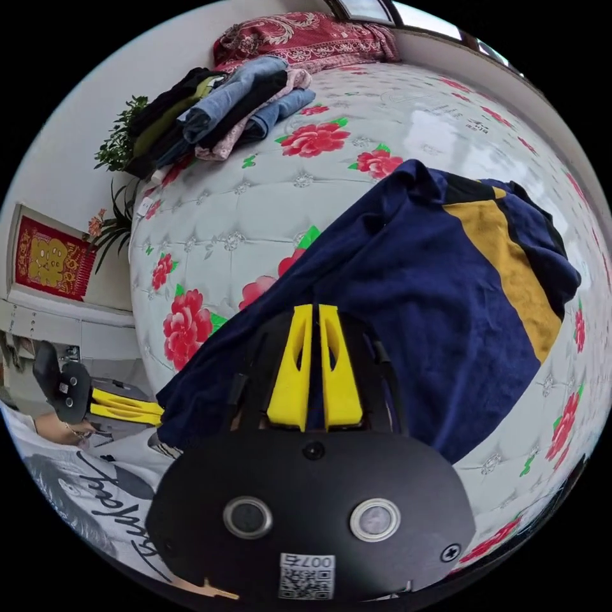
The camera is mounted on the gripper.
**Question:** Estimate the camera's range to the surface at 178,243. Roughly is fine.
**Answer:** 28 centimetres

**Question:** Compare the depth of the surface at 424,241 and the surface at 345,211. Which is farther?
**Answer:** the surface at 345,211

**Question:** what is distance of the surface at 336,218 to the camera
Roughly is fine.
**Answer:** 19 centimetres

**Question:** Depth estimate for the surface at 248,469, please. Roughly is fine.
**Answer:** 4 centimetres

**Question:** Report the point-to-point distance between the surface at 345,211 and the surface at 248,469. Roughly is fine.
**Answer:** 23 centimetres

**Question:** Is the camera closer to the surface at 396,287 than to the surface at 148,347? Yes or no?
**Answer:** yes

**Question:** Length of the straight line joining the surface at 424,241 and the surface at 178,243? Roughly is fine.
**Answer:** 39 centimetres

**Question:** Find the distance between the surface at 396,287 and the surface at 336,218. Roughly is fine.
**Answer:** 11 centimetres

